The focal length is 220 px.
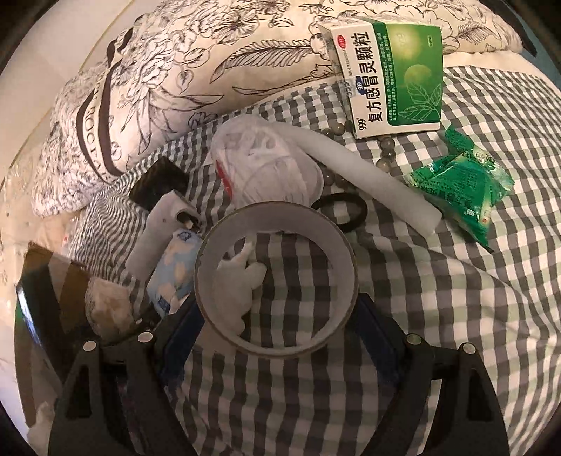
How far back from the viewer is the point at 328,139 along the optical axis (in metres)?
0.151

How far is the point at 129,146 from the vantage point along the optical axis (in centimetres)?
28.9

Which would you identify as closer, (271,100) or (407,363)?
(407,363)

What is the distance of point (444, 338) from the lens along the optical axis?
3.25 inches

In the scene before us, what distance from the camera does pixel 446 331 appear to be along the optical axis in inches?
3.30

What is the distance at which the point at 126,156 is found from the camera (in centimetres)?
30.4

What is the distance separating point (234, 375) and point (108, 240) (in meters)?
0.294

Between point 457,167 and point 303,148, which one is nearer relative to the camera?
point 457,167

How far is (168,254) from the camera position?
170mm

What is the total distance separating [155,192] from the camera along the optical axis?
0.227 meters

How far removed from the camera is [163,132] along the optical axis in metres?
0.274

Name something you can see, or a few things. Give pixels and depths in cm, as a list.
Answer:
- tape roll (276,276): 14.3 cm
- green medicine box (393,74): 9.6 cm
- pillow (175,76): 22.4 cm

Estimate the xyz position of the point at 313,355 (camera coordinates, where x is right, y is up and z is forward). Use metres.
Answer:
(0.019, -0.069, 0.110)

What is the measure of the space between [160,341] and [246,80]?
286 mm

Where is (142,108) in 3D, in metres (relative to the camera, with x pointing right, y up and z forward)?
(-0.224, 0.206, 0.252)

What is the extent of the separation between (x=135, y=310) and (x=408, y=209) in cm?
25.2

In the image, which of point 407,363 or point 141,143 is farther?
point 141,143

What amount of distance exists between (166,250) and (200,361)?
0.101 meters
